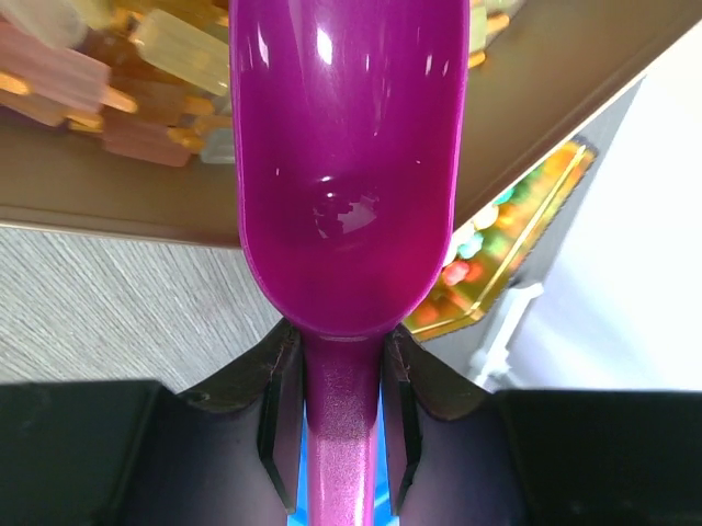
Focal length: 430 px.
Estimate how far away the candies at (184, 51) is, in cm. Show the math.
Physical span ≈ 1.4 cm
Edge pixels: (173, 74), (196, 28)
Span in the image = √((196 - 173)² + (74 - 28)²) = 51 px
Distance = focal length × physical span / span in the image = 430 × 1.4 / 51 = 11.8 cm
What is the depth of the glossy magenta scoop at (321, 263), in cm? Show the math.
Physical span ≈ 5.2 cm
Edge pixels: (248, 263), (441, 263)
Span in the image = 441 - 248 = 193 px
Distance = focal length × physical span / span in the image = 430 × 5.2 / 193 = 11.6 cm
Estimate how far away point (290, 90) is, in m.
0.110
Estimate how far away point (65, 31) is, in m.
0.105
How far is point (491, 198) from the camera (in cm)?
17.1
